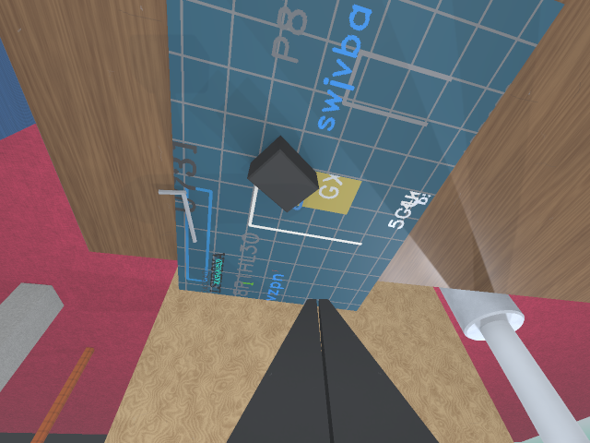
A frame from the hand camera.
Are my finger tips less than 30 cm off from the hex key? yes
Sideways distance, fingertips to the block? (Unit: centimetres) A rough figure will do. left 2 cm
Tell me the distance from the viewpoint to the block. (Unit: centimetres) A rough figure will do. 23 cm
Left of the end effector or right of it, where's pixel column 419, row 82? right
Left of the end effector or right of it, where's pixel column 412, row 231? right
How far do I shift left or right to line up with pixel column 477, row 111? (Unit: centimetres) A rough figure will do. right 15 cm
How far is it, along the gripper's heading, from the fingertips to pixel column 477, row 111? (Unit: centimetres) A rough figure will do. 17 cm
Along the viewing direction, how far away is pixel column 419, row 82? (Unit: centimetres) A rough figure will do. 22 cm
